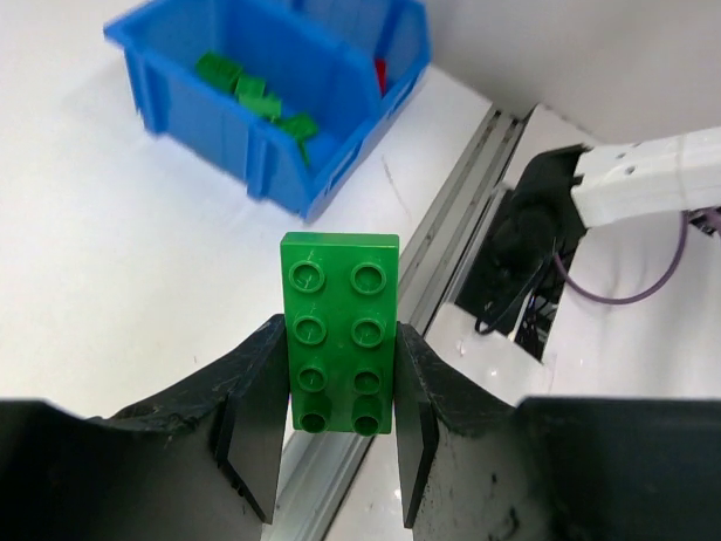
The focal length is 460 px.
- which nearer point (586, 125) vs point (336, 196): point (336, 196)
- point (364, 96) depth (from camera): 19.9 inches
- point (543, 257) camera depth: 18.9 inches
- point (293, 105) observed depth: 22.3 inches
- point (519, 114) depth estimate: 28.7 inches
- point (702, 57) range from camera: 22.3 inches
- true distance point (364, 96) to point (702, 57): 16.9 inches
